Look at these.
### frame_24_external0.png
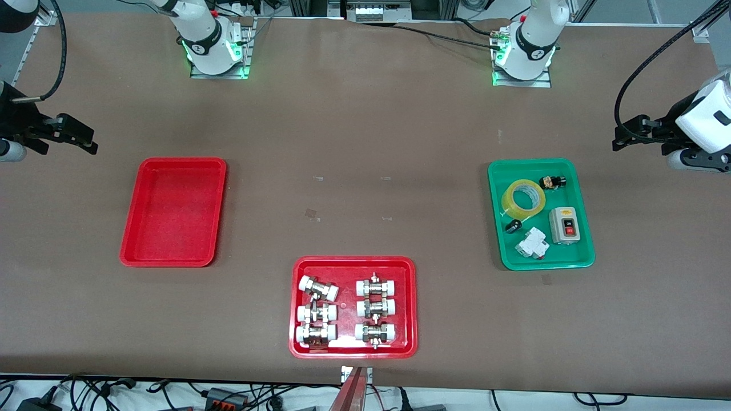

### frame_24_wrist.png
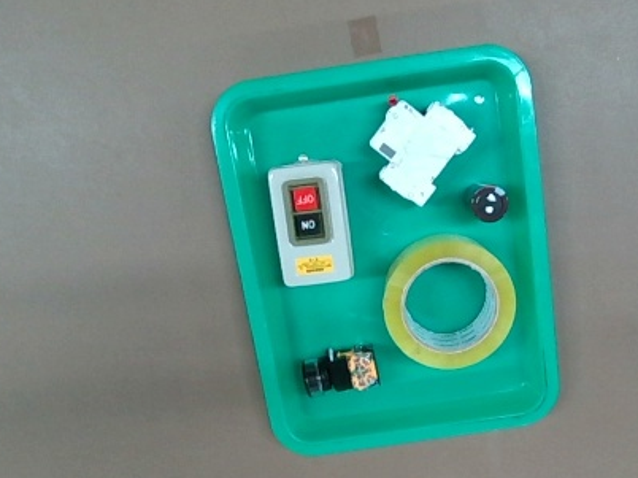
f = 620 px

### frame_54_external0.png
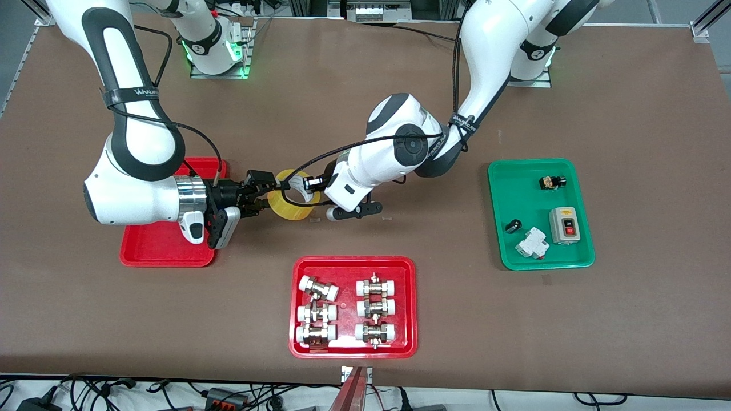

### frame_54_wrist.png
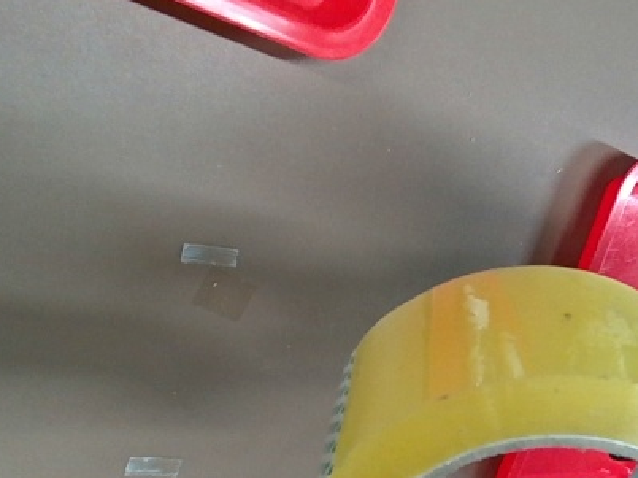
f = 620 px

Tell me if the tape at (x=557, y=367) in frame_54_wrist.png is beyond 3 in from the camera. Yes
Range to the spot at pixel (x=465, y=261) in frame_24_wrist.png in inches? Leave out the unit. 19.6
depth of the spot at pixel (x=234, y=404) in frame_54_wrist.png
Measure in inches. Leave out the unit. 15.1
